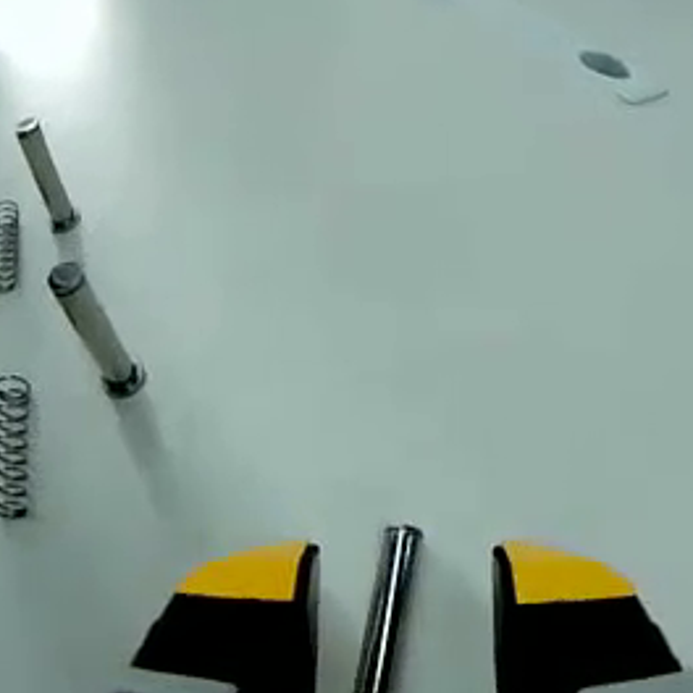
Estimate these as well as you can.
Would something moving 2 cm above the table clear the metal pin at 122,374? nope
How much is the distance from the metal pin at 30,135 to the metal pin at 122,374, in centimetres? 11.2
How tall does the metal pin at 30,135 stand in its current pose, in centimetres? 5.5
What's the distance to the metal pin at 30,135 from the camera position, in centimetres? 18.7
